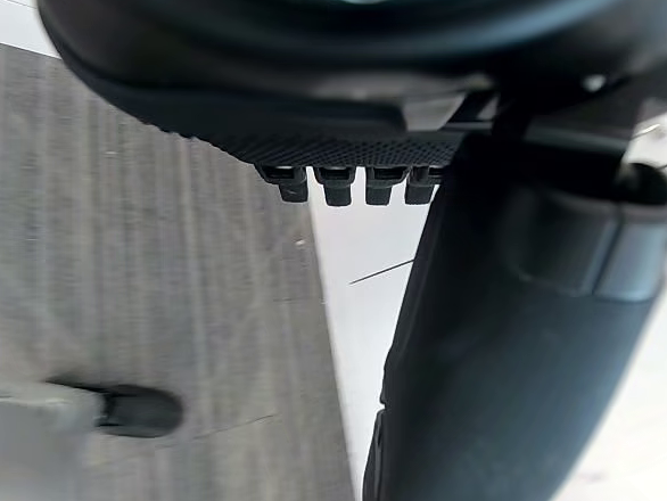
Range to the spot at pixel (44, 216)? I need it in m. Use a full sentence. The range from the camera to the spot at pixel (44, 216) is 0.524 meters.
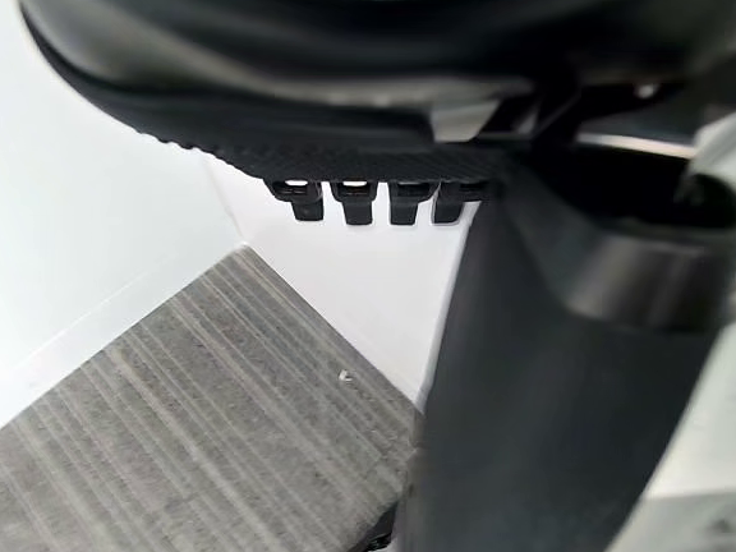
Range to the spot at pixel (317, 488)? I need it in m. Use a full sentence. The range from the camera to the spot at pixel (317, 488) is 0.548 meters.
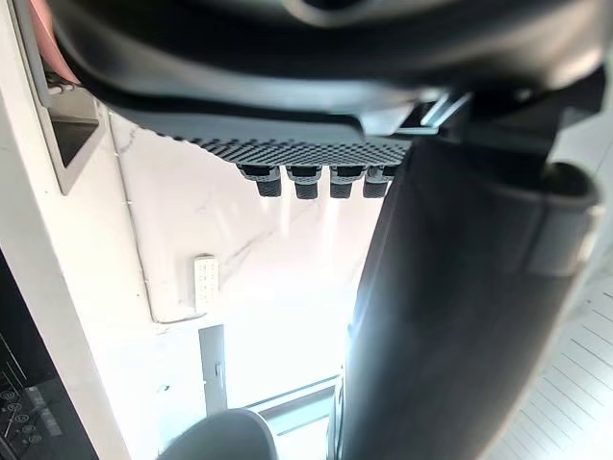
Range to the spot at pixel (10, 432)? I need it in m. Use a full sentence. The range from the camera to the spot at pixel (10, 432) is 0.412 meters.
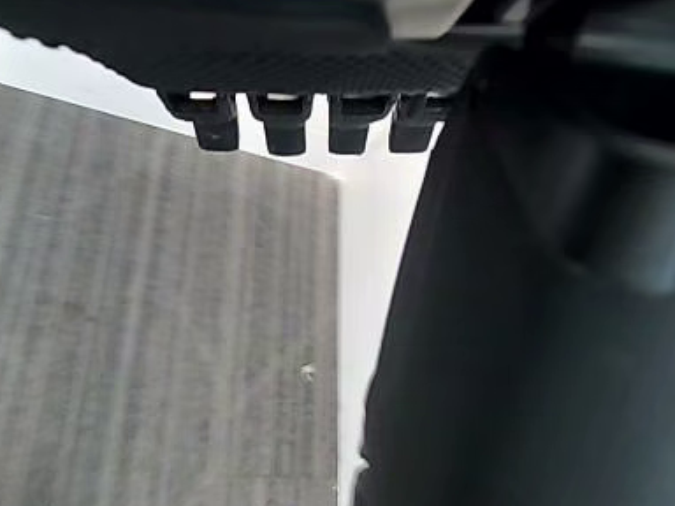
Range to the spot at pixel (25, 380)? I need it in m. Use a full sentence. The range from the camera to the spot at pixel (25, 380) is 0.530 meters.
